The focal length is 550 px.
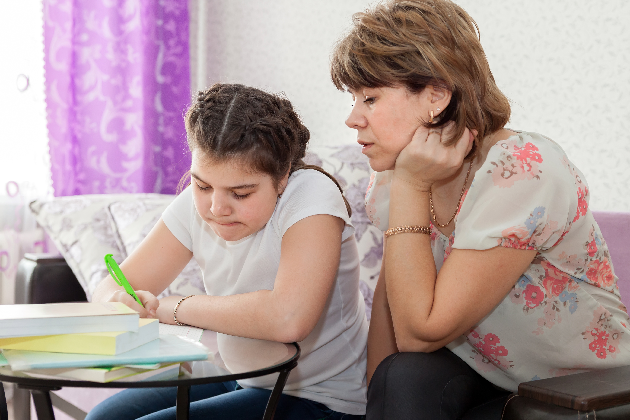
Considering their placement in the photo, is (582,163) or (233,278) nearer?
(233,278)

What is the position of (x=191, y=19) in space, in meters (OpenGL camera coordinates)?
(-0.66, 1.02, -2.94)

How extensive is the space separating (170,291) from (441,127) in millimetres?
1052

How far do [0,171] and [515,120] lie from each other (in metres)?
1.95

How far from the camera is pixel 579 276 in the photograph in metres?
0.92

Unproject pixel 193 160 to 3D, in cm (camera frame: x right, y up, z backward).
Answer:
(-23, 9, -103)

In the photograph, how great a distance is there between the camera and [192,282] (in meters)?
1.69

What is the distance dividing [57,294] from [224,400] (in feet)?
3.37

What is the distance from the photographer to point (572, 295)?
0.92 meters

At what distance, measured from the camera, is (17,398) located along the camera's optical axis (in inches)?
77.2

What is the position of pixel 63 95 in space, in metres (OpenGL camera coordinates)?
(-1.07, 0.48, -2.33)

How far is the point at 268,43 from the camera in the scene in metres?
2.63

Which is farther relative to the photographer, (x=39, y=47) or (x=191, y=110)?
(x=39, y=47)

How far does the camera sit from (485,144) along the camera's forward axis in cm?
100

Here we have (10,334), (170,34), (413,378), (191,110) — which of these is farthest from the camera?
(170,34)

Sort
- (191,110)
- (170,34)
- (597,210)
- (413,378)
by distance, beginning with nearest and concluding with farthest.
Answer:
1. (413,378)
2. (191,110)
3. (597,210)
4. (170,34)

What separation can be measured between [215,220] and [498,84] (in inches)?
45.0

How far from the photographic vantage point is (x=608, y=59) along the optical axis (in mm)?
1500

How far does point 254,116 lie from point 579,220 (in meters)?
0.59

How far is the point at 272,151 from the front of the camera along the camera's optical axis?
3.38ft

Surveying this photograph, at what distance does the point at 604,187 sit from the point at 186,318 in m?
1.22

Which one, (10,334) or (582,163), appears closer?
(10,334)

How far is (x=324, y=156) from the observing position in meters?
1.75
